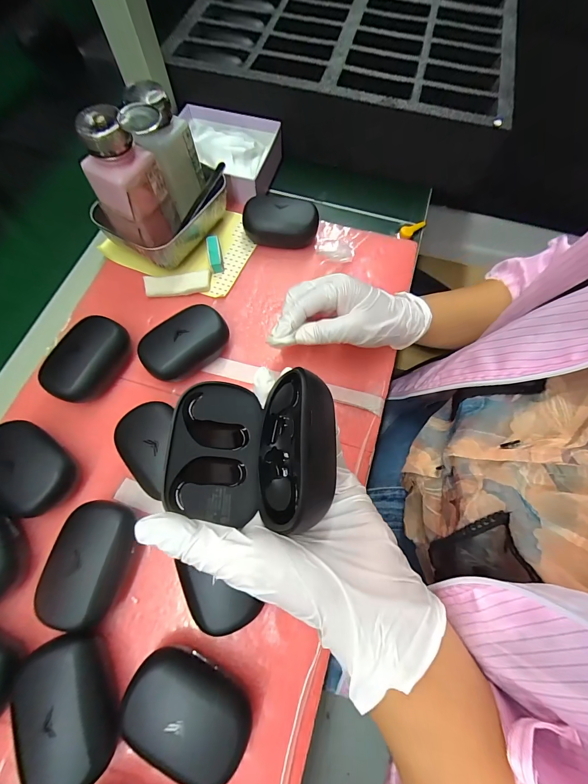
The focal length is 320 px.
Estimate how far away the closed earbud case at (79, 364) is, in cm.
30.6
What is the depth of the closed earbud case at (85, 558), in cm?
24.9
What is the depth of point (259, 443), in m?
0.156
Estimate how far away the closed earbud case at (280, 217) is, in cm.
37.4
